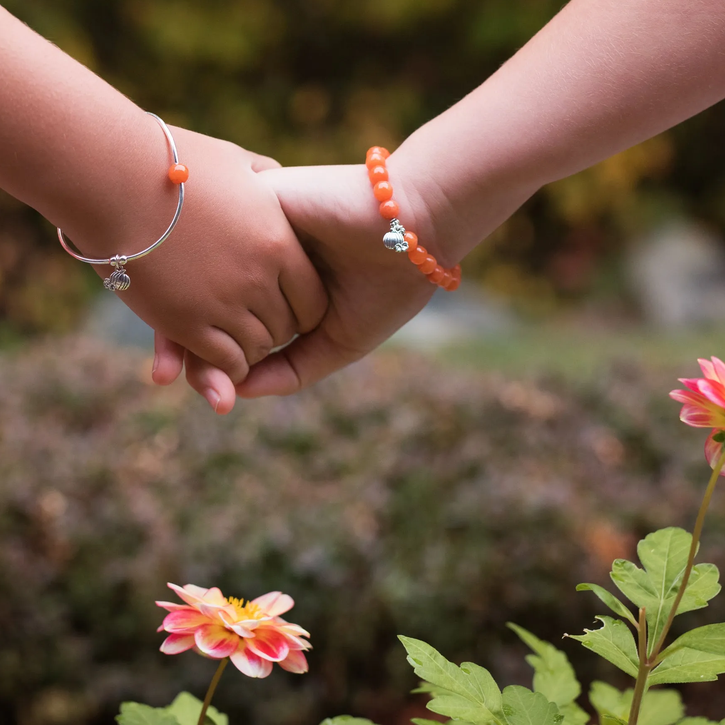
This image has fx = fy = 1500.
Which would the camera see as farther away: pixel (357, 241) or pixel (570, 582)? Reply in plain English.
pixel (570, 582)
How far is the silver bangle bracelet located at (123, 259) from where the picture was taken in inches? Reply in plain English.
It's roughly 21.2 inches from the lens.
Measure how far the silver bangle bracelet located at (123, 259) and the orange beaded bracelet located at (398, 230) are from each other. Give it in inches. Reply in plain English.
The distance is about 3.9 inches.
